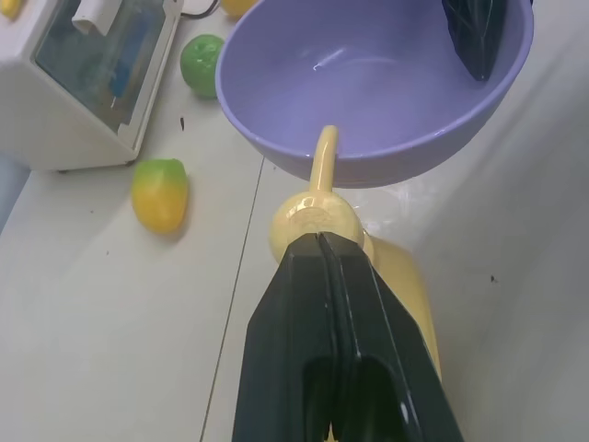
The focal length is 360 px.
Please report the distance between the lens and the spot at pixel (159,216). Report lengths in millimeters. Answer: 340mm
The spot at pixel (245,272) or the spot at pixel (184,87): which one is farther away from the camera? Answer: the spot at pixel (184,87)
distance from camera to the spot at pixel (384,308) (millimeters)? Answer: 65mm
